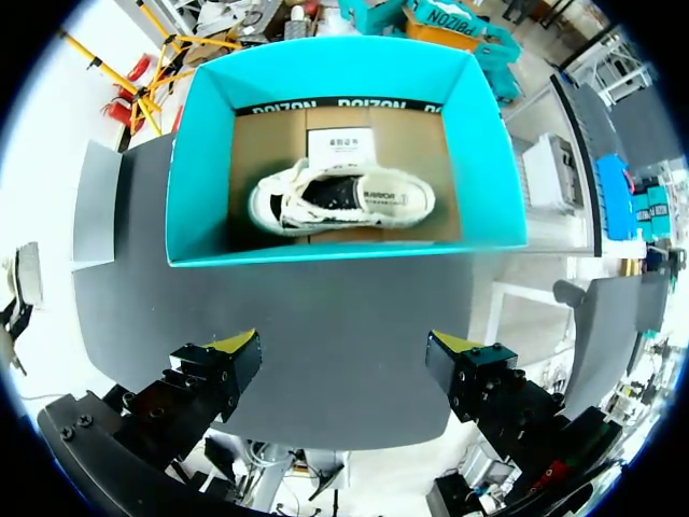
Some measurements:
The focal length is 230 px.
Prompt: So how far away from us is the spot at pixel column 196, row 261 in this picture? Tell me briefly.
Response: Looks like 0.195 metres.

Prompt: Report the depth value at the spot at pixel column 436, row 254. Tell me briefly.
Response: 0.349 metres.

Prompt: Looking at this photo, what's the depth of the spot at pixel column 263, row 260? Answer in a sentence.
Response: The camera is 0.190 metres from the spot at pixel column 263, row 260.

